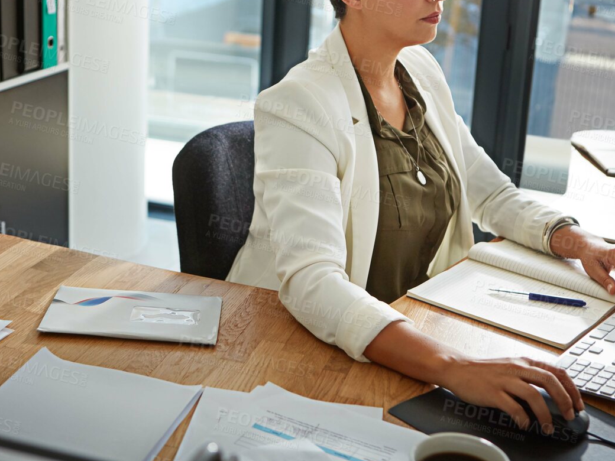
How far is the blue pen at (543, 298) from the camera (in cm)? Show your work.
Opposite edges: (491, 291), (586, 304)
True span across the view ≈ 15.9 cm
Span in the image = √((586 − 491)² + (304 − 291)²) = 96 px
Focal length ≈ 830 px
Depth = focal length × true span ÷ span in the image = 830 × 15.9 ÷ 96 = 137.5 cm
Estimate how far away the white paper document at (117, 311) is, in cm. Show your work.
Opposite edges: (46, 309), (219, 322)
True span across the view ≈ 25.9 cm
Span in the image = √((219 − 46)² + (322 − 309)²) = 173 px
Depth = focal length × true span ÷ span in the image = 830 × 25.9 ÷ 173 = 124.3 cm
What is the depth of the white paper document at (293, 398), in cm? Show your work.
Opposite edges: (254, 388), (383, 411)
True span across the view ≈ 16.6 cm
Span in the image = √((383 − 254)² + (411 − 388)²) = 131 px
Depth = focal length × true span ÷ span in the image = 830 × 16.6 ÷ 131 = 105.2 cm
